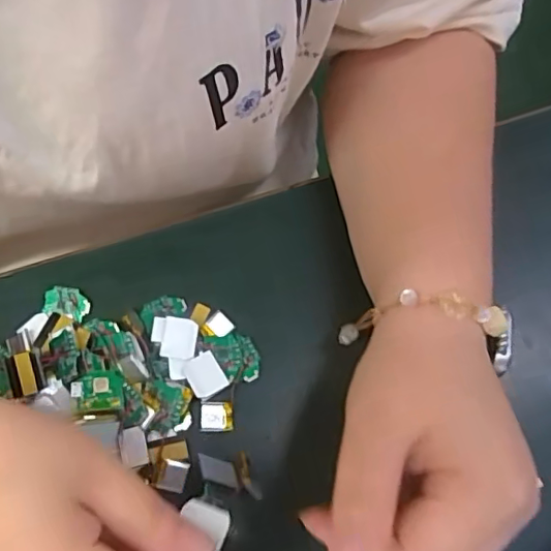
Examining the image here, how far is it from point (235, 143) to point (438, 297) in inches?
4.63

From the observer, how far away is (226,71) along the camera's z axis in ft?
0.764

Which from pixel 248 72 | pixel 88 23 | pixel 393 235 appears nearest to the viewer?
pixel 88 23

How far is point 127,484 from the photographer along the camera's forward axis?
0.734 feet

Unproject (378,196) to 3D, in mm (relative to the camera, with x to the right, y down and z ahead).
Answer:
(50, -39, 288)

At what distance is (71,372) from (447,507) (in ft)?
0.595

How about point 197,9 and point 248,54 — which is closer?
point 197,9

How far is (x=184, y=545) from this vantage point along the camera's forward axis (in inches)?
8.77

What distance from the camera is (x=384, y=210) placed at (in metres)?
0.284

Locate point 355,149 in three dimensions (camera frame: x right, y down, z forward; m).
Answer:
(0.042, -0.068, 0.310)

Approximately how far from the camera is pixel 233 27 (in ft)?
0.715

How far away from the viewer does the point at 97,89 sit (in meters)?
0.210

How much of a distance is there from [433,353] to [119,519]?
13.7cm

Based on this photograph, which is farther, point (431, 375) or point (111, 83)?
point (431, 375)

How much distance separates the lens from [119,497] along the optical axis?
21.9 cm

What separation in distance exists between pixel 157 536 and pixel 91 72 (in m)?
0.175

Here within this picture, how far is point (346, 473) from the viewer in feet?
0.704

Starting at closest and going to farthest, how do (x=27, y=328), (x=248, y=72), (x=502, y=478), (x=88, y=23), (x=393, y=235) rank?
(x=88, y=23)
(x=502, y=478)
(x=248, y=72)
(x=393, y=235)
(x=27, y=328)

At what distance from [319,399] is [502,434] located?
0.114m

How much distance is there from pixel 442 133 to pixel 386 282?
80 millimetres

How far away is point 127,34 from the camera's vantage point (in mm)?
197

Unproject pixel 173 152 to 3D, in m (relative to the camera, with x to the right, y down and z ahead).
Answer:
(-0.046, -0.055, 0.251)

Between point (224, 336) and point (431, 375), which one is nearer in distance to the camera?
point (431, 375)
